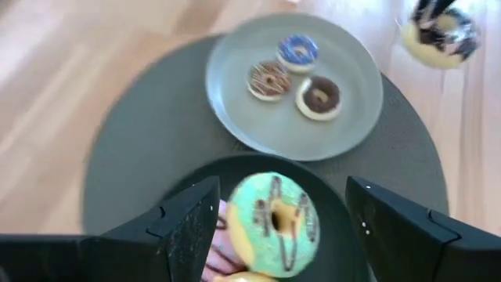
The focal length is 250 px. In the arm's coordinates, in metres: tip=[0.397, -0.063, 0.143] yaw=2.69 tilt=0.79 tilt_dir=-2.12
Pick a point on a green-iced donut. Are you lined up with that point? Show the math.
Green-iced donut: at (274, 223)
Where the gripper would land if lowered straight down: (255, 219)
Gap right in the image ~ 0.014 m
Gap up in the image ~ -0.002 m
Image right, in the arm's axes = (cos(yaw), sin(yaw)) = (cos(2.69), sin(2.69)) = (-0.900, 0.436)
Image up, in the arm's axes = (-sin(yaw), cos(yaw)) = (-0.436, -0.900)
Move = gap right * image right + gap up * image up = 0.014 * (-0.900, 0.436) + (-0.002) * (-0.436, -0.900) = (-0.012, 0.008) m
Target = tip + move = (0.397, -0.063) + (-0.012, 0.008) = (0.385, -0.055) m
Distance to move = sqrt((-0.012)**2 + 0.008**2) = 0.014 m
Lined up (within 0.02 m)? 0.014 < 0.02, so yes
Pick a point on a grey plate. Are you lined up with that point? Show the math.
Grey plate: at (235, 117)
Where the gripper would land if lowered straight down: (255, 219)
Gap right in the image ~ -0.017 m
Gap up in the image ~ 0.116 m
Image right, in the arm's axes = (cos(yaw), sin(yaw)) = (cos(2.69), sin(2.69)) = (-0.900, 0.436)
Image up, in the arm's axes = (-sin(yaw), cos(yaw)) = (-0.436, -0.900)
Move = gap right * image right + gap up * image up = -0.017 * (-0.900, 0.436) + 0.116 * (-0.436, -0.900) = (-0.035, -0.112) m
Target = tip + move = (0.397, -0.063) + (-0.035, -0.112) = (0.362, -0.175) m
Distance to move = sqrt((-0.035)**2 + (-0.112)**2) = 0.117 m
Lined up (within 0.02 m)? 0.117 >= 0.02, so no
